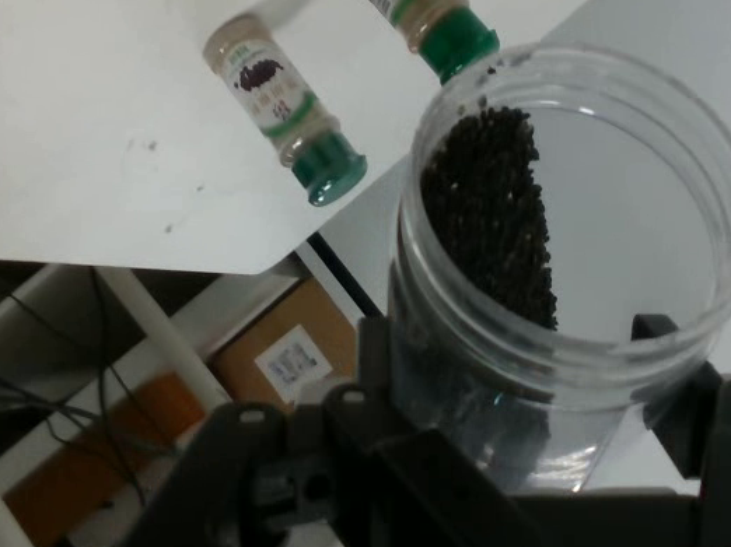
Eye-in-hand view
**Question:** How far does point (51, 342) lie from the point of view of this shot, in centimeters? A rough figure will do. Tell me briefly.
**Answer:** From where the picture was taken, point (51, 342) is about 146 cm away.

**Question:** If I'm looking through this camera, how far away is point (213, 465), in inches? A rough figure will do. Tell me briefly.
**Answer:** Point (213, 465) appears at a camera distance of 5 in.

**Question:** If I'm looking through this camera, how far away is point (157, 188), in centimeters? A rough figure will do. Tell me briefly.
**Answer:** The estimated depth of point (157, 188) from the camera is 55 cm.

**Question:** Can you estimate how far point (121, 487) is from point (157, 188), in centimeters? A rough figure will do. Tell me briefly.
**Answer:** The estimated distance from point (121, 487) to point (157, 188) is 94 cm.

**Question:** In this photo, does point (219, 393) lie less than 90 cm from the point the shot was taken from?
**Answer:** no

